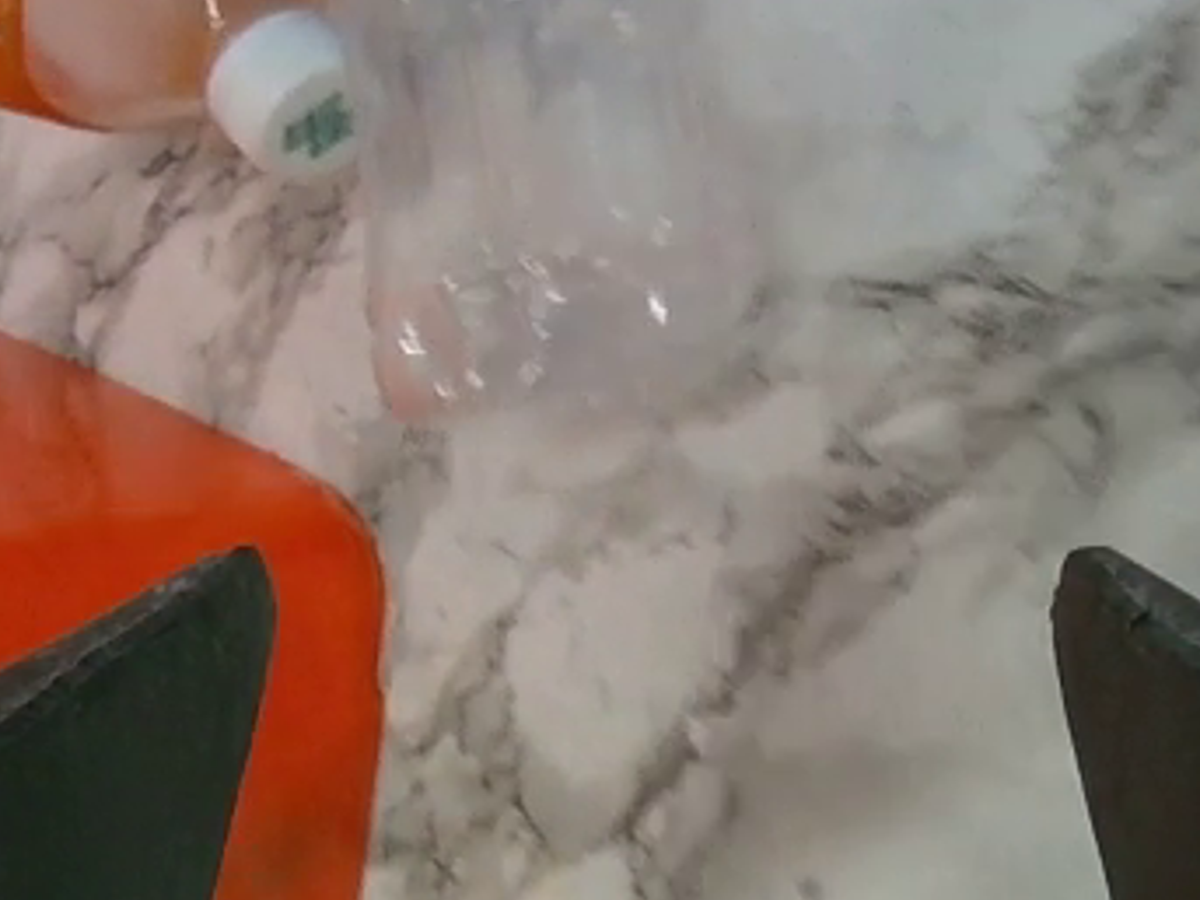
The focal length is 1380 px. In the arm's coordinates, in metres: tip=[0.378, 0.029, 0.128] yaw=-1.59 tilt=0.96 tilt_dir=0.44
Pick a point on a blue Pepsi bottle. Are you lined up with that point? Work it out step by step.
Blue Pepsi bottle: at (554, 222)
Going straight down, the gripper lands at: (1010, 489)
Gap right in the picture ≈ -0.097 m
Gap up in the picture ≈ 0.052 m
Picture right, in the arm's axes = (cos(yaw), sin(yaw)) = (cos(-1.59), sin(-1.59)) = (-0.019, -1.000)
Picture up, in the arm's axes = (-sin(yaw), cos(yaw)) = (1.000, -0.019)
Move = gap right × picture right + gap up × picture up = -0.097 × (-0.019, -1.000) + 0.052 × (1.000, -0.019) = (0.054, 0.096) m
Goal = tip + move = (0.378, 0.029) + (0.054, 0.096) = (0.432, 0.125) m
Length of the move = √(0.054² + 0.096²) = 0.110 m
Lined up (within 0.02 m)? 0.110 ≥ 0.02, so no
